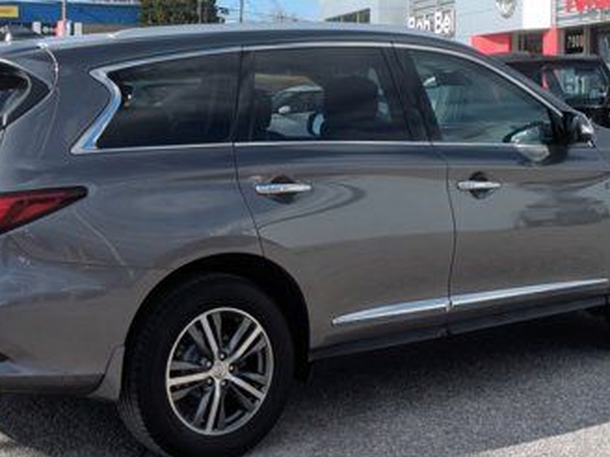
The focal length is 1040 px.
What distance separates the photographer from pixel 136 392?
13.2 ft

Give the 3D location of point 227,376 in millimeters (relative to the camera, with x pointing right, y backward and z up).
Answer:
(-311, -4232, -594)

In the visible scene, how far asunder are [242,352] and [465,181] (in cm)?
137

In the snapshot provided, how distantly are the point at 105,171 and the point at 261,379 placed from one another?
3.60 ft

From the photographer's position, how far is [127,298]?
3.91 m

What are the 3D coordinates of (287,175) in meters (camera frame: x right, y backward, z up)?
(-0.07, -4.29, 0.22)

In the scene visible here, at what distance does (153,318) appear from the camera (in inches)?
158

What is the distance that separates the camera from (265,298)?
427 cm

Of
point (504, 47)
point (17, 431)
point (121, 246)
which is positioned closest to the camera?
point (121, 246)

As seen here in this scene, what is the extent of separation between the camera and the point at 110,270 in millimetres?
3866

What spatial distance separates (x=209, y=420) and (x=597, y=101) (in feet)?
23.2

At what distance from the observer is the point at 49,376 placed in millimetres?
3866

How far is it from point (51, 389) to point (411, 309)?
5.39ft

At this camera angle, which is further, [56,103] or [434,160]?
[434,160]

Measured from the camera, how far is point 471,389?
5.19m

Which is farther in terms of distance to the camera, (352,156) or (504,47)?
(504,47)

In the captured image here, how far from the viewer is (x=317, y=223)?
433 cm

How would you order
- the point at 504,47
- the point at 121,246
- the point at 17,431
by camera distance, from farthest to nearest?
the point at 504,47 → the point at 17,431 → the point at 121,246

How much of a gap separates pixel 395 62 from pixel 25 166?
1.87 metres

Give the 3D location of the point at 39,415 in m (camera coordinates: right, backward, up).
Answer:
(-1.23, -4.88, -0.86)

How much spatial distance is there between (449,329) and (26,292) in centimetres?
203

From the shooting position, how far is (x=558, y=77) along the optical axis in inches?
400

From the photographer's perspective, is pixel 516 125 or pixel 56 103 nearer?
pixel 56 103
